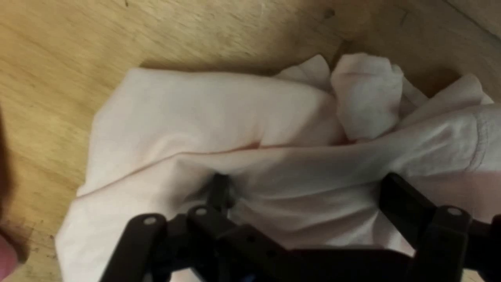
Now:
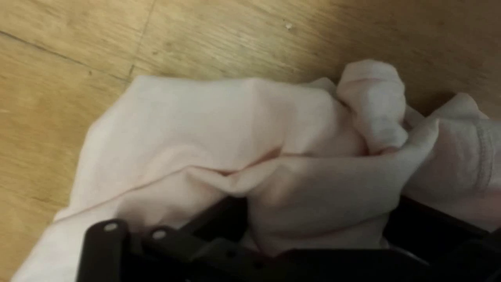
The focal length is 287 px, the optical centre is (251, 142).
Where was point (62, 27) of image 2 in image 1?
out of view
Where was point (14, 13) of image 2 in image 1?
out of view
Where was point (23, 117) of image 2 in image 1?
out of view
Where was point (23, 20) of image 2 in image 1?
out of view
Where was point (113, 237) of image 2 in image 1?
on the gripper
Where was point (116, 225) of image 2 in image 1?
on the gripper
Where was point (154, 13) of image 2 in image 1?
out of view
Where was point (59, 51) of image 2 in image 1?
out of view
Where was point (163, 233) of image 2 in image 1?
on the gripper
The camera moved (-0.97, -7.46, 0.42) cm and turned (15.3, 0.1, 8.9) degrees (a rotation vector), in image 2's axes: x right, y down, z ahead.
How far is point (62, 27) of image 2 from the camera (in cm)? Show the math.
Match in image 1: out of view, so can't triangulate
Depth ≈ 14.0 cm
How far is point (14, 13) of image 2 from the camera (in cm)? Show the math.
Match in image 1: out of view, so can't triangulate
Depth ≈ 13.9 cm
